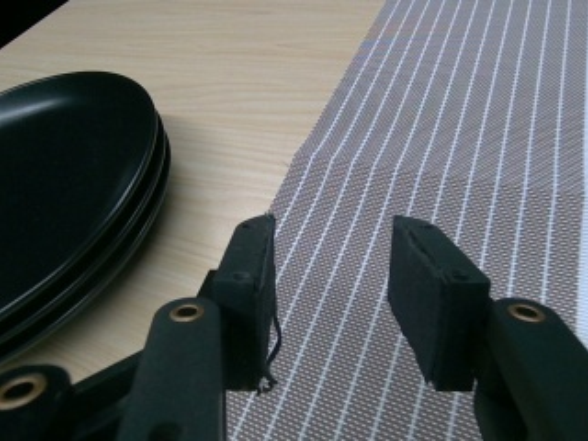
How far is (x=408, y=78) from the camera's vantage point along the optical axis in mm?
273

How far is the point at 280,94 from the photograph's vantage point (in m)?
0.296

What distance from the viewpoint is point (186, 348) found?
0.198 feet

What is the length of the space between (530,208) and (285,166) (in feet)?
0.444

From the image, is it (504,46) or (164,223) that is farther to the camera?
(504,46)

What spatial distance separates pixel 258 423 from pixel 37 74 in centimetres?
43.2

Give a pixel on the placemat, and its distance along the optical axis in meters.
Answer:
[506, 138], 0.221 meters

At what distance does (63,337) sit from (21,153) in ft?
0.455

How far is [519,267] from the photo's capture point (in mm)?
174

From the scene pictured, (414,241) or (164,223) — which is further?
(164,223)

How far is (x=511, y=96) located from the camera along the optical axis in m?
0.240

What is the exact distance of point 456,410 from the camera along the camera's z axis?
0.147 metres

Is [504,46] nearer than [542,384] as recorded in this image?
No

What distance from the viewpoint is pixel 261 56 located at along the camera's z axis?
1.106 feet

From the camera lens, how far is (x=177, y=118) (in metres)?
0.308

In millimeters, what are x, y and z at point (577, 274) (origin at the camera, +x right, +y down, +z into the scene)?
(120, 23, 167)

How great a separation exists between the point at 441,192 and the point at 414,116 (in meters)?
0.065

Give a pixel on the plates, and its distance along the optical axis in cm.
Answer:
[11, 193], 24.7 cm

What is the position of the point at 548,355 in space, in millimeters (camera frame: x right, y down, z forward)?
(38, 20, 58)
